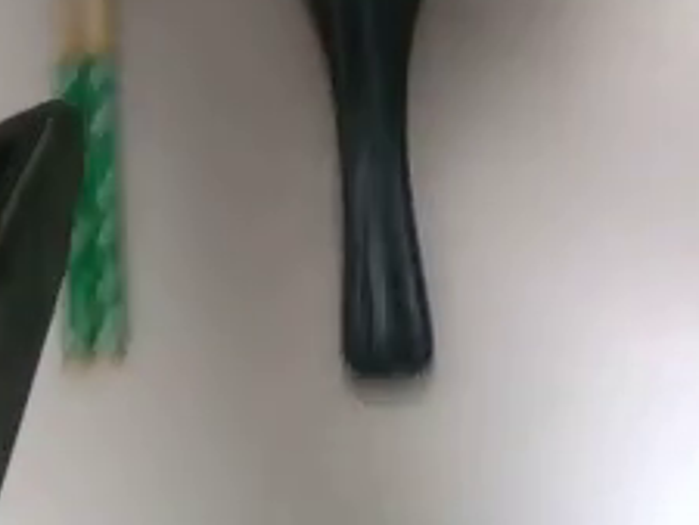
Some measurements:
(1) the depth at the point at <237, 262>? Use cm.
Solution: Seen from the camera, the point at <237, 262> lies at a depth of 25.7 centimetres.
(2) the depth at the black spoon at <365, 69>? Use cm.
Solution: Seen from the camera, the black spoon at <365, 69> lies at a depth of 23.5 centimetres.
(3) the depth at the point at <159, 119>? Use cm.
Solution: Seen from the camera, the point at <159, 119> lies at a depth of 25.0 centimetres.
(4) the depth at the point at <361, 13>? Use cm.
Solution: Seen from the camera, the point at <361, 13> lies at a depth of 23.1 centimetres.
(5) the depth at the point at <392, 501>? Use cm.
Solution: Seen from the camera, the point at <392, 501> lies at a depth of 27.0 centimetres.
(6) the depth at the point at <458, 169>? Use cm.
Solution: Seen from the camera, the point at <458, 169> lies at a depth of 25.5 centimetres.
